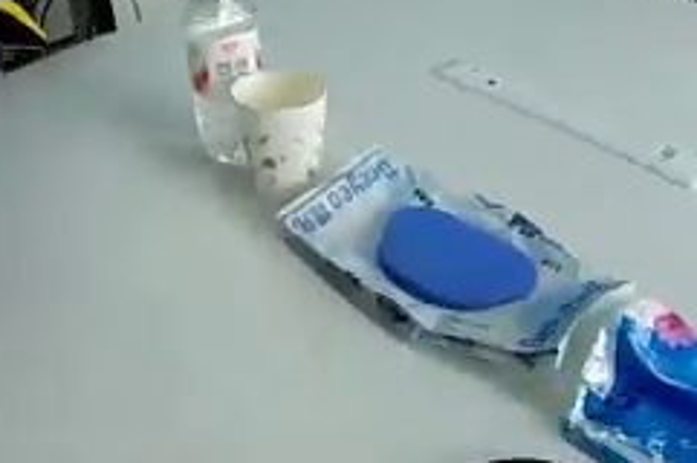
- If the photo were cut along a vertical line running between the white power strip and the bottle @ <221, 24>, which piece would hold the white power strip, the right or left one?
- Right.
- With a horizontal ruler's zero at the left edge of the photo, which has the smaller reading, the paper cup or the white power strip?
- The paper cup.
- If this photo were printed across a two-page spread, which page would the bottle @ <221, 24> be on, left or right?
- Left.
